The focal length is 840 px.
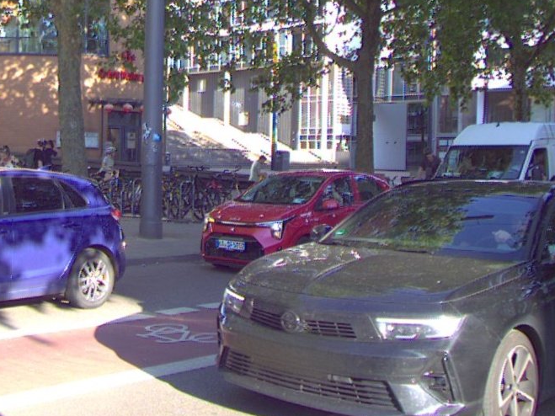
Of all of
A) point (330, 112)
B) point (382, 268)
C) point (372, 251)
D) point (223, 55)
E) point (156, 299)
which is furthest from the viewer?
point (330, 112)

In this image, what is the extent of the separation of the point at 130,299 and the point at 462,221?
12.7 feet

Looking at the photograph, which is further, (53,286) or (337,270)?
(53,286)

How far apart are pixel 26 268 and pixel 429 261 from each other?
425 centimetres

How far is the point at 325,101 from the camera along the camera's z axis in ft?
240

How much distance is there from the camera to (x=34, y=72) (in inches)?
1690

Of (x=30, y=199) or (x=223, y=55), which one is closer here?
(x=30, y=199)

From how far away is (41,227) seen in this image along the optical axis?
8128 millimetres

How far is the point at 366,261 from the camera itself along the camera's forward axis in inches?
212

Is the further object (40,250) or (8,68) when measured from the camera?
(8,68)

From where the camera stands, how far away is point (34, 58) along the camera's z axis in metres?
42.9

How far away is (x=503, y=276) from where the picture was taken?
5.14 m

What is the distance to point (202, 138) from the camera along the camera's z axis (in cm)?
6866

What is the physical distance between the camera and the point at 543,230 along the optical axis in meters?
5.78

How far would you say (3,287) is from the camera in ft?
25.6

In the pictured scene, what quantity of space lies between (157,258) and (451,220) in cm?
678

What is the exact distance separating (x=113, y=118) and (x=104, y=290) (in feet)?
134

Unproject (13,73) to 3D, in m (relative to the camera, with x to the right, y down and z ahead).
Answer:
(-13.94, -6.88, 42.81)

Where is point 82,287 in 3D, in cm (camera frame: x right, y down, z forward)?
(-202, 81, 859)

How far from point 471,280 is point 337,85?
70.0 meters

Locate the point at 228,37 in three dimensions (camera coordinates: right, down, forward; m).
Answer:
(-1.85, -6.22, 31.94)

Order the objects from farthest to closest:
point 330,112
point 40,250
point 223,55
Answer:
point 330,112, point 223,55, point 40,250

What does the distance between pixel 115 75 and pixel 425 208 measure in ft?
130
